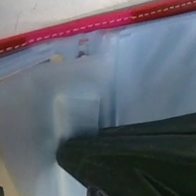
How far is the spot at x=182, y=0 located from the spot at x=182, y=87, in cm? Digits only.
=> 3.9
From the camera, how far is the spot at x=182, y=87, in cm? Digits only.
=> 19.9
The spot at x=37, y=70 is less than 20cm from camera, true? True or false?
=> true
